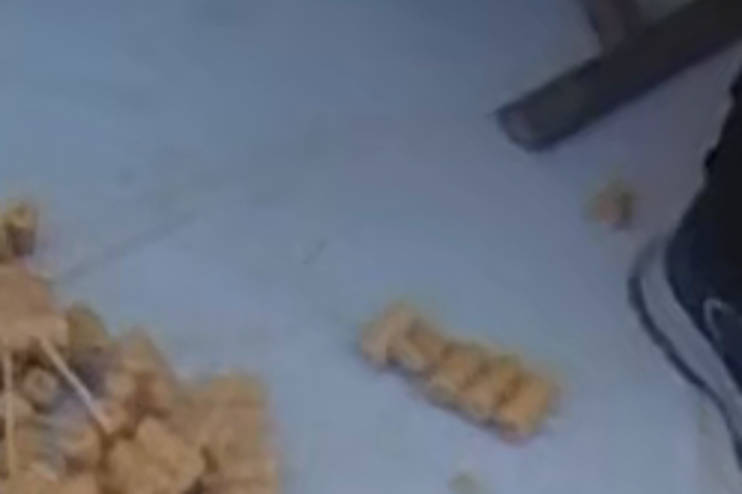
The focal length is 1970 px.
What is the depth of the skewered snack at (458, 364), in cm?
103.6
